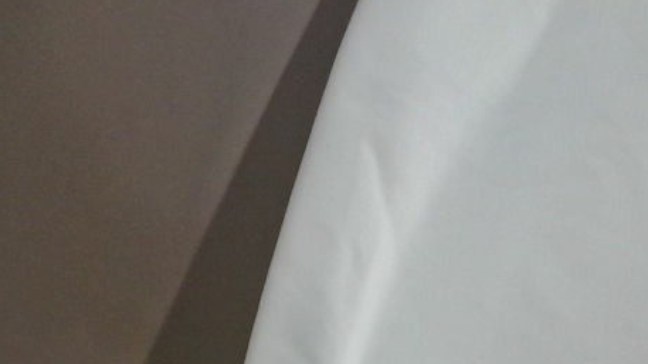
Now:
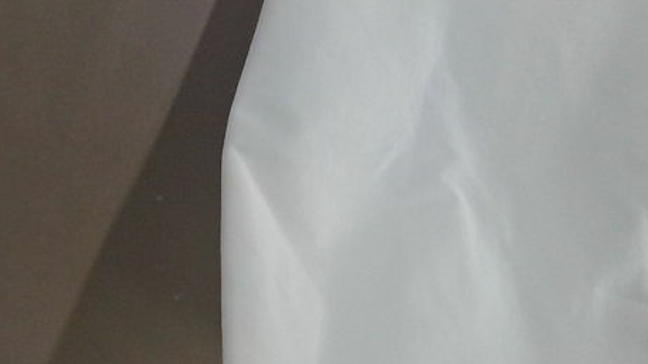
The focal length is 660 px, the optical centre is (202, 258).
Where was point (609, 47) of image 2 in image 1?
out of view
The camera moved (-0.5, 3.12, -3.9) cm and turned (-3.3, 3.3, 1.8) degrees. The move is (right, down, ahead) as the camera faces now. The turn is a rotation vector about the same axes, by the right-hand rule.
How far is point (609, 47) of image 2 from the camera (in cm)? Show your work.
Same point in image 1: out of view, so can't triangulate
Estimated depth ≈ 26.2 cm
